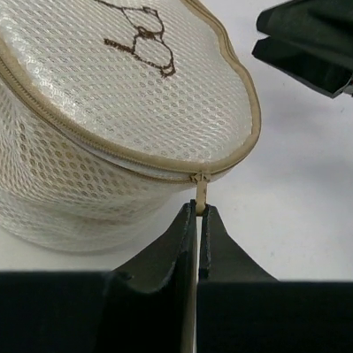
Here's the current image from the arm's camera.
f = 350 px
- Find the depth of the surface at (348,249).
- The camera depth at the surface at (348,249) is 461 mm.
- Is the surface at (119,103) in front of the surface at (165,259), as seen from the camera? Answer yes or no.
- No.
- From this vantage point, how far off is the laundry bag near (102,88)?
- In camera coordinates, the laundry bag near (102,88) has a depth of 150 mm.
